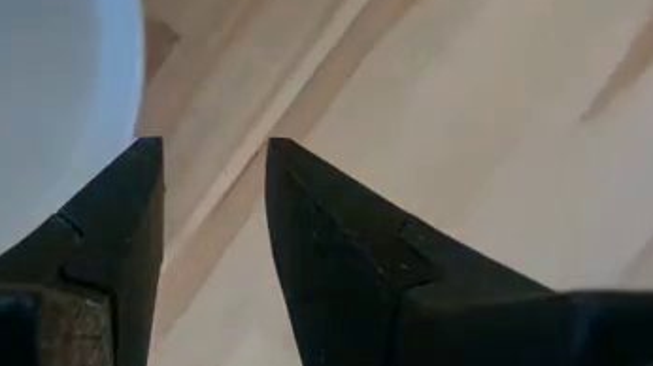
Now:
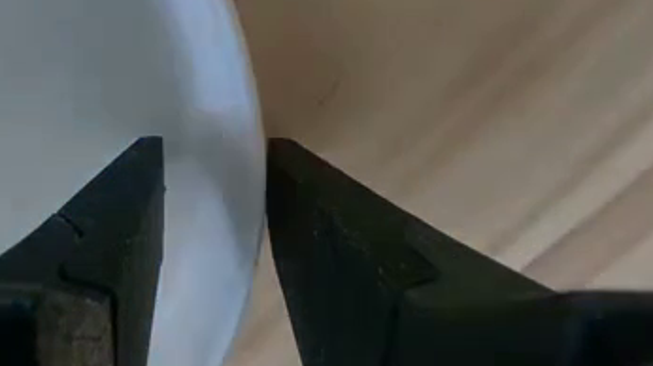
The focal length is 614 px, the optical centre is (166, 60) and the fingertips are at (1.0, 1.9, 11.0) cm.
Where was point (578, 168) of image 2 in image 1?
[321, 18]
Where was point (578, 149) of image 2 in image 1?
[319, 7]
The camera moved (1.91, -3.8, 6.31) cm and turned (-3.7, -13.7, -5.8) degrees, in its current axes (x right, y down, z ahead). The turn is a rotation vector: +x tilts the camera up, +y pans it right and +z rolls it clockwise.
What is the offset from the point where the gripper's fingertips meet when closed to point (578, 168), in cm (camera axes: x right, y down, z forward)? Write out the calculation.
In image 1: (321, 18)
Lens distortion: small
With the camera's turn undone = (321, 18) rotated by (3.7, 13.7, 5.8) degrees = (498, -3)
Disparity in y = -3 − 168 = -171 px
Pixels from centre = -3 − 60 = -63 px
Depth = (focal length × move down − pixels from centre × move ahead) ÷ disparity = (614 × (-3.8) − (-63) × 6.31) ÷ (-171) = (-2333.2 − (-397.53)) ÷ (-171) = -1935.67 ÷ (-171) = 11.3 cm
Right of the camera = (x − centre x) × depth ÷ focal length = (578 − 166) × 11.3 ÷ 614 = 7.6 cm
Down from the camera = (y − centre y) × depth ÷ focal length = (168 − 60) × 11.3 ÷ 614 = 2.0 cm
From the fingertips = (right, down, depth) − fingertips = (7.6, 2.0, 11.3) − (1.0, 1.9, 11.0) = (6.6, 0.1, 0.3) cm
Between the fingers? no
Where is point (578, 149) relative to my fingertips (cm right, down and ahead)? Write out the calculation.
In image 1: (319, 7)
Lens distortion: small
With the camera's turn undone = (319, 7) rotated by (3.7, 13.7, 5.8) degrees = (497, -15)
Disparity in y = -15 − 149 = -164 px
Pixels from centre = -15 − 60 = -75 px
Depth = (focal length × move down − pixels from centre × move ahead) ÷ disparity = (614 × (-3.8) − (-75) × 6.31) ÷ (-164) = (-2333.2 − (-473.25)) ÷ (-164) = -1859.95 ÷ (-164) = 11.3 cm
Right of the camera = (x − centre x) × depth ÷ focal length = (578 − 166) × 11.3 ÷ 614 = 7.6 cm
Down from the camera = (y − centre y) × depth ÷ focal length = (149 − 60) × 11.3 ÷ 614 = 1.6 cm
From the fingertips = (right, down, depth) − fingertips = (7.6, 1.6, 11.3) − (1.0, 1.9, 11.0) = (6.6, -0.3, 0.3) cm
Between the fingers? no
